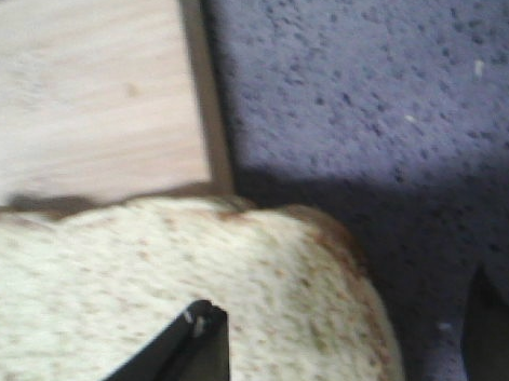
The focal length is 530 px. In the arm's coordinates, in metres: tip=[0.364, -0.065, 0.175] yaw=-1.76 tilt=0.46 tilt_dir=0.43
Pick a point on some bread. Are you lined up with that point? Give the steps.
Bread: pixel (89, 283)
Spot straight below the gripper: (373, 308)
Offset right in the picture ≈ -0.089 m
Offset up in the picture ≈ 0.005 m
Picture right, in the arm's axes = (cos(yaw), sin(yaw)) = (cos(-1.76), sin(-1.76)) = (-0.188, -0.982)
Picture up, in the arm's axes = (-sin(yaw), cos(yaw)) = (0.982, -0.188)
Move = offset right × picture right + offset up × picture up = -0.089 × (-0.188, -0.982) + 0.005 × (0.982, -0.188) = (0.022, 0.086) m
New position = tip + move = (0.364, -0.065) + (0.022, 0.086) = (0.386, 0.021) m
Length of the move = √(0.022² + 0.086²) = 0.089 m
Lined up (within 0.02 m)? 0.089 ≥ 0.02, so no
